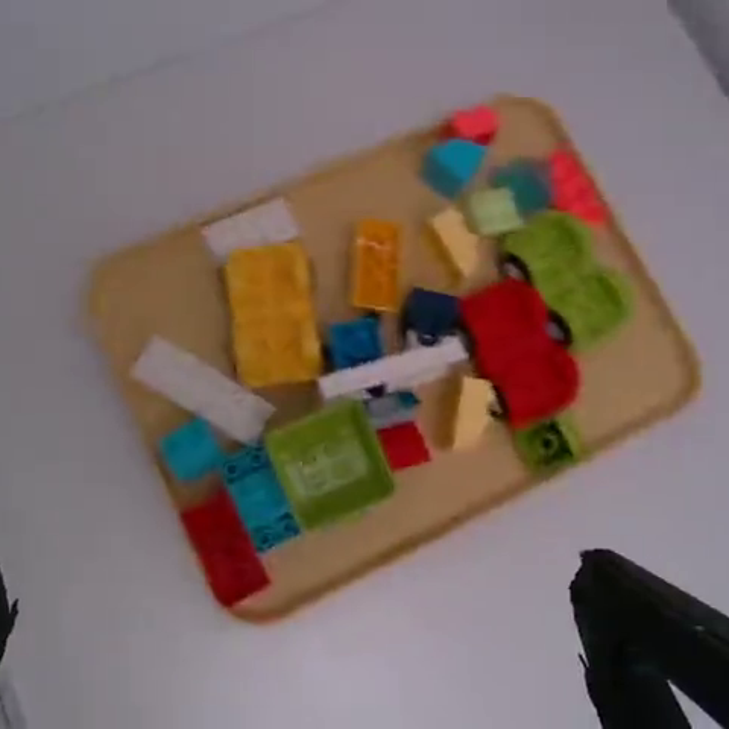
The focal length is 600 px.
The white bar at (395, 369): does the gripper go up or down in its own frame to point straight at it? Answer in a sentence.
In gripper coordinates, the vertical direction toward the white bar at (395, 369) is down.
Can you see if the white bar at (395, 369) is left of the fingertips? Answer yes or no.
No.
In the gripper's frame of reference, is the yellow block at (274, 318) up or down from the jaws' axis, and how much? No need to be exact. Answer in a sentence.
The TCP, moving up or down in the gripper's frame to center on the yellow block at (274, 318), needs to go 7 centimeters down.
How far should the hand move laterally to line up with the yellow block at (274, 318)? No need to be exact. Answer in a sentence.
Measured left/right from the fingertips, the yellow block at (274, 318) sits 1 centimeter to the left.
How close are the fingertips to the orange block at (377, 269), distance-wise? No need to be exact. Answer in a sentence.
From the fingertips, the distance to the orange block at (377, 269) comes to 34 centimeters.
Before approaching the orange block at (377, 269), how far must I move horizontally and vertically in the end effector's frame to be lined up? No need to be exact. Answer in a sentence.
The sideways and vertical offset from the gripper's axis to the orange block at (377, 269) is 6 centimeters right and 4 centimeters down.
